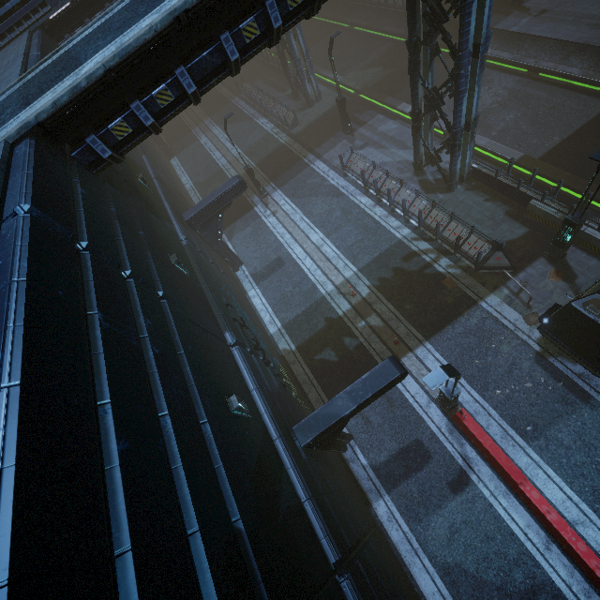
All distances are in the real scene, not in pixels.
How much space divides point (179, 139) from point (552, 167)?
31.2 meters

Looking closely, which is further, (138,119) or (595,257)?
(595,257)

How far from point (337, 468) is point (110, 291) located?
988 centimetres

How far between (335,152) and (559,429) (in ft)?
63.8

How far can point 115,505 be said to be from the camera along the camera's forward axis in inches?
111

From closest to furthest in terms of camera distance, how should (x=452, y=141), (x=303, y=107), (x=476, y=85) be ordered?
(x=476, y=85), (x=452, y=141), (x=303, y=107)

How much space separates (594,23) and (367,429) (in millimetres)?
27110

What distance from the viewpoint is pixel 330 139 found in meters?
22.0

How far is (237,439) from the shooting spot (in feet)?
19.6

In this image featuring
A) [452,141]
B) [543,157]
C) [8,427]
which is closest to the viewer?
[8,427]

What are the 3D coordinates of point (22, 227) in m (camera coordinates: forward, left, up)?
(4.21, 3.89, 1.02)

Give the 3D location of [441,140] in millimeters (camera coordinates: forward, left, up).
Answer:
(19500, -9171, 10390)

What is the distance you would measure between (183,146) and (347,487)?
32047 mm

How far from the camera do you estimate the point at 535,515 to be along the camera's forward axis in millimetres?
9469

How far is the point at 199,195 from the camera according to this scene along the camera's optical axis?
24.8m

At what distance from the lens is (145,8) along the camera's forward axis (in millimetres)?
6992

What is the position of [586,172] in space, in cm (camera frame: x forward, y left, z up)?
(1516, -1448, 647)

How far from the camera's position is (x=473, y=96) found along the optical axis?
12.3m

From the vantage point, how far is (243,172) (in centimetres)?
2400

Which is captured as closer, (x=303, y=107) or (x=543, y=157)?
(x=543, y=157)

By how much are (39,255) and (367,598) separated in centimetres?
829

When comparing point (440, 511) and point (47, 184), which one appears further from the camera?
point (440, 511)

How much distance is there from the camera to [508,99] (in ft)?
62.7
